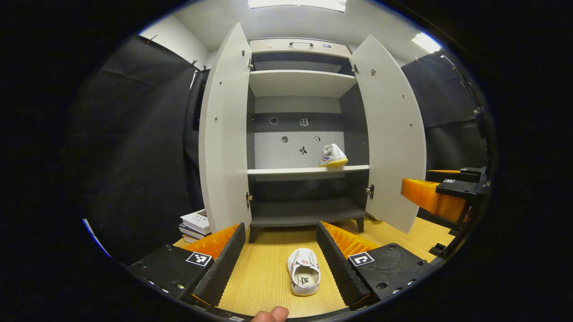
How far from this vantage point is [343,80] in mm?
494

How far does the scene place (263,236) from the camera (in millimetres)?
508

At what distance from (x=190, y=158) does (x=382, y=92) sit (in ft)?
3.747

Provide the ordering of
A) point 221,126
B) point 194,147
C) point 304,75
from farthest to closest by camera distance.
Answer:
point 194,147 > point 304,75 > point 221,126

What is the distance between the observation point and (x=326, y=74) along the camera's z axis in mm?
460

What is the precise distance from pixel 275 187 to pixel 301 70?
0.628m

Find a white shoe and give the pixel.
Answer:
[304, 278]

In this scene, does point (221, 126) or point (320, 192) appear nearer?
point (221, 126)

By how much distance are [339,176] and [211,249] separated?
2.361 feet

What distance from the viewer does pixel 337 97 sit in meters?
0.671

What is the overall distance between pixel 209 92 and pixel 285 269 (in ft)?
1.732

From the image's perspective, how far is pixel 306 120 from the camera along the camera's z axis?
27.43 inches

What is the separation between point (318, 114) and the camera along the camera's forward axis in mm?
694

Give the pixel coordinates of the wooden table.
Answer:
(264, 277)

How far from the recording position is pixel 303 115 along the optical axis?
0.693 m

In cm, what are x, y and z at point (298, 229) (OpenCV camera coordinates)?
(6.0, 33.2, 56.6)

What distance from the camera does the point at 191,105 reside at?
0.847 m

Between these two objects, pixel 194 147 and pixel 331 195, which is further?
pixel 194 147

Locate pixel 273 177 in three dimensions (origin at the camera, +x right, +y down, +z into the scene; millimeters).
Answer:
(-59, 83, 708)
